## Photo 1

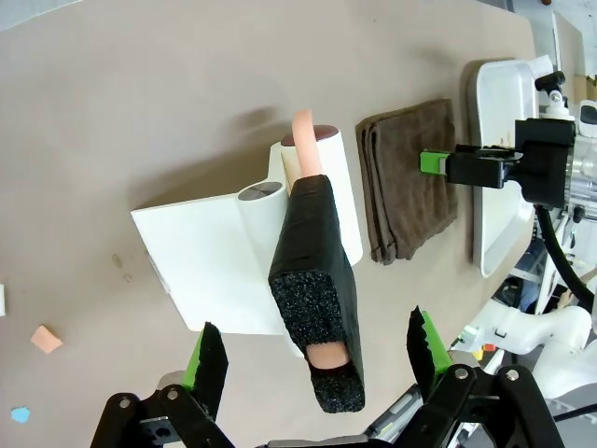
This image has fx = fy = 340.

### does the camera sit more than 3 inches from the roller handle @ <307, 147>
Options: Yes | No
Yes

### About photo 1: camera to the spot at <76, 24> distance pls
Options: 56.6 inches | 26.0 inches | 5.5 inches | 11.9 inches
5.5 inches

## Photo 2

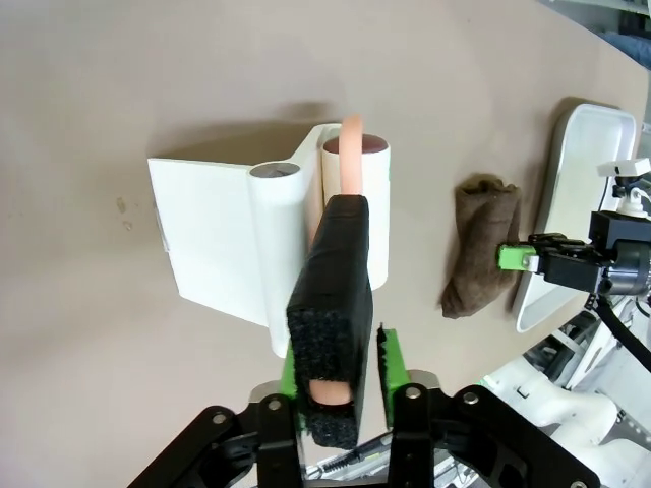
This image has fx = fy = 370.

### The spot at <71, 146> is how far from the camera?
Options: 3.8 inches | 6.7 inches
6.7 inches

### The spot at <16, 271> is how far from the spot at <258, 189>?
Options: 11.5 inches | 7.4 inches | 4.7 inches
7.4 inches

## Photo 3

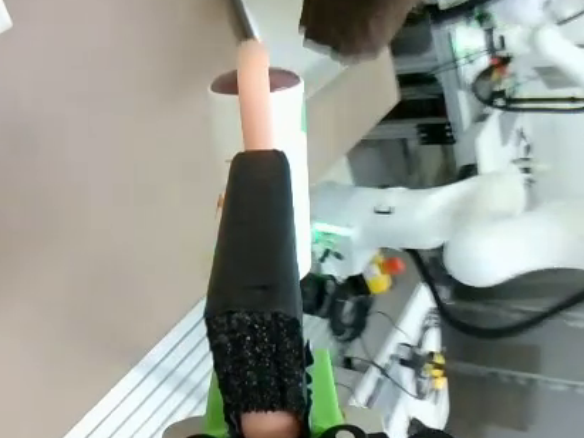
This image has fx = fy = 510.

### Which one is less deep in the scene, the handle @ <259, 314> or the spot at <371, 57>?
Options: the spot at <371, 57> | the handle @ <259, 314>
the handle @ <259, 314>

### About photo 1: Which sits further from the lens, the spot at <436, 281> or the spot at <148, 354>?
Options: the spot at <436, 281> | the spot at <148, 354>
the spot at <436, 281>

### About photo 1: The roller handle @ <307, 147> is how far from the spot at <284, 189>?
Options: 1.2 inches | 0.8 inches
1.2 inches

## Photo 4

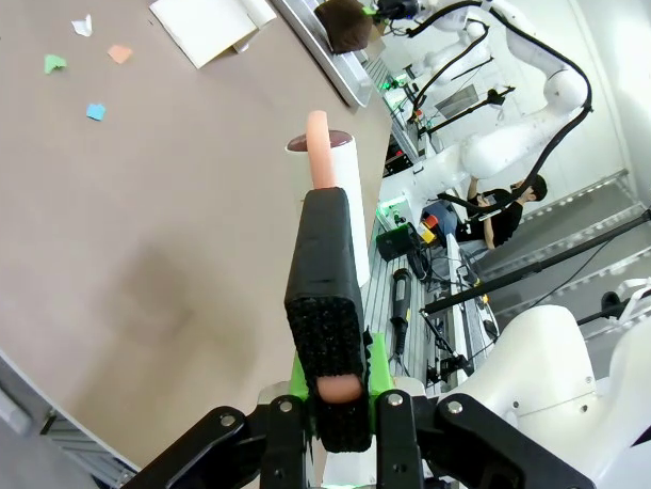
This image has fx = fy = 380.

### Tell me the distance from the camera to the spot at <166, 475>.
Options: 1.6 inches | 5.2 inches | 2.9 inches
2.9 inches

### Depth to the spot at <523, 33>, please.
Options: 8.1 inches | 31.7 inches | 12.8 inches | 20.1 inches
31.7 inches

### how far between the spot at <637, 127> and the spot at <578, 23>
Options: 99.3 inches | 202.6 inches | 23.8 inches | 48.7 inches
48.7 inches

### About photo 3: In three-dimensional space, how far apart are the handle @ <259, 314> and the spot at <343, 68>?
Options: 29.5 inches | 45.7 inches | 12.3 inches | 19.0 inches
29.5 inches

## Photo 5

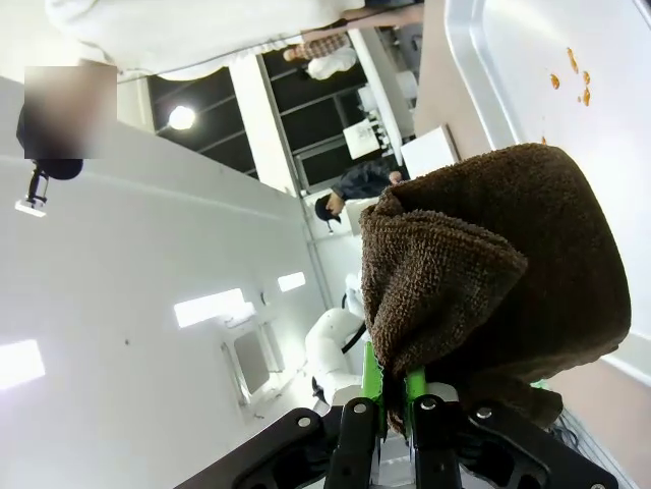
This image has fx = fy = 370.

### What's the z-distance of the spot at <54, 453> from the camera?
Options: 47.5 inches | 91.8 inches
47.5 inches

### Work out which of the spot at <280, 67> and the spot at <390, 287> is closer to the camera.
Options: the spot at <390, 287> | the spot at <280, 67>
the spot at <390, 287>

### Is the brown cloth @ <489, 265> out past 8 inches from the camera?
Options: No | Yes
No

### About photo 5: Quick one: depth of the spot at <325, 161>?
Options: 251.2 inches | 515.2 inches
251.2 inches

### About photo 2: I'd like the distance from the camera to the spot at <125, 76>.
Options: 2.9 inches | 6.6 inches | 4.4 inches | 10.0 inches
6.6 inches

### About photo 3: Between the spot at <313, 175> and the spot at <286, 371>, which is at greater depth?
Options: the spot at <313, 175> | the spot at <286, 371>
the spot at <313, 175>

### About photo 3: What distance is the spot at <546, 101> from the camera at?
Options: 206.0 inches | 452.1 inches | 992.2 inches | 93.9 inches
93.9 inches

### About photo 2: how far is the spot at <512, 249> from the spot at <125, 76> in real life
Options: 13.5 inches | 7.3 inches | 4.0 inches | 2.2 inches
13.5 inches

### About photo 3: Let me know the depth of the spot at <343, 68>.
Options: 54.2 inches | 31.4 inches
31.4 inches

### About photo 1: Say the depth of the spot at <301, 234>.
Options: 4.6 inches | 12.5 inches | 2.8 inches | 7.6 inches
4.6 inches

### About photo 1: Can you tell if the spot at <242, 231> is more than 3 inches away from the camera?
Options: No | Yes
Yes

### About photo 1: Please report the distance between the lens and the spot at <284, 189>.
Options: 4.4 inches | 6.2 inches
6.2 inches

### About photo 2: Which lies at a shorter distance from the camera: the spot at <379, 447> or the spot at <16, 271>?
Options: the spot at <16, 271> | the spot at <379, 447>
the spot at <16, 271>

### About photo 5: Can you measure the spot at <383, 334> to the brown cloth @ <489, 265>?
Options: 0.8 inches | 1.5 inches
1.5 inches

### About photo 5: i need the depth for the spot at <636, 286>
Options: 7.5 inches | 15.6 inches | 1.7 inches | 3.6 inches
7.5 inches

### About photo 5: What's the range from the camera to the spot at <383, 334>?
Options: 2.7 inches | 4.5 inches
4.5 inches

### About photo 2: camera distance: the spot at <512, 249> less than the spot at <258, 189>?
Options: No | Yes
No

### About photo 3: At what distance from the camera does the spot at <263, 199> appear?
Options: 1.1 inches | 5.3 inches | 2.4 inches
5.3 inches

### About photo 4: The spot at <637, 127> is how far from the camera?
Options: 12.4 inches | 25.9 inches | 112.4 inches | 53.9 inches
112.4 inches

